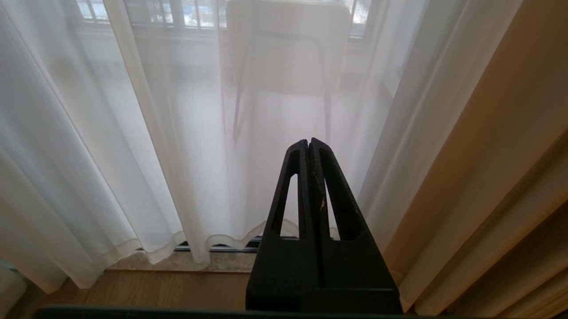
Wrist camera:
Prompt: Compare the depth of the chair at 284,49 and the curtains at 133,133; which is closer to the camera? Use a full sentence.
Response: In this photo, of the chair at 284,49 and the curtains at 133,133, the one closer to the camera is the chair.

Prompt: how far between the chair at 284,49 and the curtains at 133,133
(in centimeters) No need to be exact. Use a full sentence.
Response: distance from the chair at 284,49 to the curtains at 133,133 is roughly 43 cm

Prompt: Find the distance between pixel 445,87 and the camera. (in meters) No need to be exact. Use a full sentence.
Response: Pixel 445,87 sits 0.54 m from the camera.

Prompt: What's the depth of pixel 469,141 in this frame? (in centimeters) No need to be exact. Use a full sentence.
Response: From the viewpoint of this photo, pixel 469,141 is 60 cm away.

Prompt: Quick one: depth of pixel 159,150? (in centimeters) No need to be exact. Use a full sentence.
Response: Measured from the camera, pixel 159,150 is 66 cm away.

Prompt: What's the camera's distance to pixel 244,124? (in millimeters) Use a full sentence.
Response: The range from the camera to pixel 244,124 is 705 mm.

